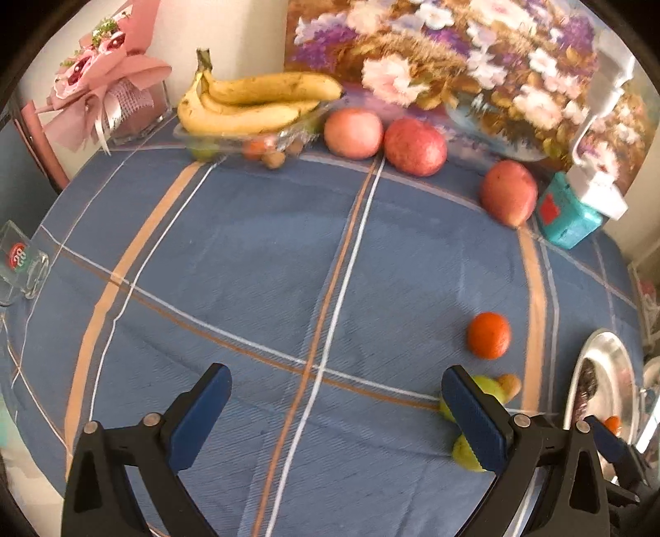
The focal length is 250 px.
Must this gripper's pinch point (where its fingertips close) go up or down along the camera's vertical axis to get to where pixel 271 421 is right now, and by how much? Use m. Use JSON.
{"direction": "down", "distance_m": 0.059}

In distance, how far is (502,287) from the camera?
0.212 m

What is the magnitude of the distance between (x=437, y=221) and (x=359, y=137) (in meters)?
0.128

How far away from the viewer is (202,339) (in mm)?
180

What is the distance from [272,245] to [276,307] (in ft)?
0.193

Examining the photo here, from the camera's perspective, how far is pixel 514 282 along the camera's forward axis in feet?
0.704

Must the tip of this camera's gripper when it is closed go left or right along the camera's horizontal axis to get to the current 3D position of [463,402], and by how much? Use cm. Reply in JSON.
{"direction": "right", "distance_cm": 5.1}

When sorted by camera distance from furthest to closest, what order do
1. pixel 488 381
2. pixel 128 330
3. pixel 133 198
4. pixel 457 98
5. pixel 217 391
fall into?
1. pixel 133 198
2. pixel 457 98
3. pixel 128 330
4. pixel 488 381
5. pixel 217 391

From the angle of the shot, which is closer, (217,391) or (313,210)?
(217,391)

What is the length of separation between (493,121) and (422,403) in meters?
0.342

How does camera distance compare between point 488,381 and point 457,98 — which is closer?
point 488,381

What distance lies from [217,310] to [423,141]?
268 mm

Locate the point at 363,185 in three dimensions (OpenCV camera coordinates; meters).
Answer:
(0.032, -0.113, 0.256)

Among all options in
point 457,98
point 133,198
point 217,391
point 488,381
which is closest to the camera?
point 217,391

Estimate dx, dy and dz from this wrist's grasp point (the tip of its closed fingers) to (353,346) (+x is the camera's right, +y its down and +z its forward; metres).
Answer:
(0.015, 0.007, 0.057)

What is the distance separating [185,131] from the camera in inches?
8.90

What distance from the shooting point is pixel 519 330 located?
0.640 ft

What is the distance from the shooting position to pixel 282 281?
206 mm

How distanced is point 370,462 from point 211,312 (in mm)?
169

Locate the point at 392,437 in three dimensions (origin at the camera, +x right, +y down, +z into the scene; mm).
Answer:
(42, 107, 159)

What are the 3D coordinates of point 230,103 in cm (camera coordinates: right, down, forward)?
(-12.9, -23.4, 23.4)

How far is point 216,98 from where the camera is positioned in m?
0.227

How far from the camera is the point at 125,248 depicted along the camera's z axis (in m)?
0.211

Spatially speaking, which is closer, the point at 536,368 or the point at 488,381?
the point at 488,381

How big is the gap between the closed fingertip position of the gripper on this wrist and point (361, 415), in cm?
6.8

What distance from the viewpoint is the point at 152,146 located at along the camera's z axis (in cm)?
30.1

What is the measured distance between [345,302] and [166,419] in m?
0.157
